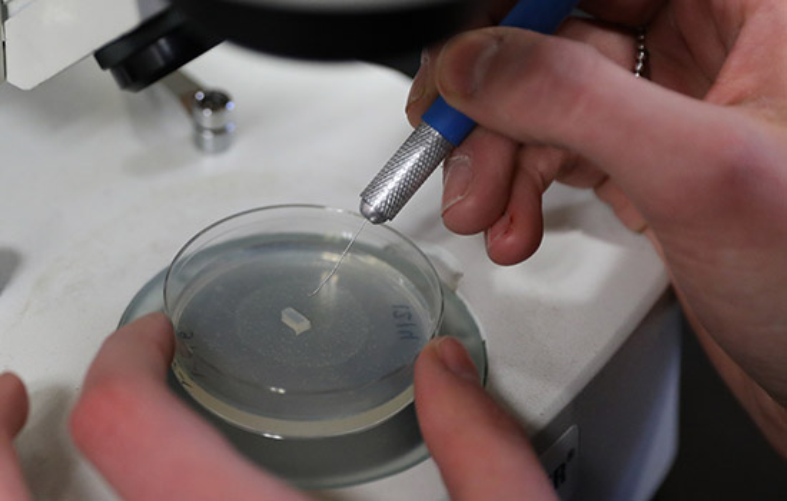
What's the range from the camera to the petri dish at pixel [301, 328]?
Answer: Roughly 28 centimeters.
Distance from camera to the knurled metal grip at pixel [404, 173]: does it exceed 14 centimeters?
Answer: yes
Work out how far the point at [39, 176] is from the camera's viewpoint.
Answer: The depth is 32 centimeters.
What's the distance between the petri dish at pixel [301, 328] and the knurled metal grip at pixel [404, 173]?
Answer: My estimate is 4 centimeters.
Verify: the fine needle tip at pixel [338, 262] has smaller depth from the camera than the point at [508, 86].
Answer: no
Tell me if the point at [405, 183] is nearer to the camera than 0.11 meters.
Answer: no
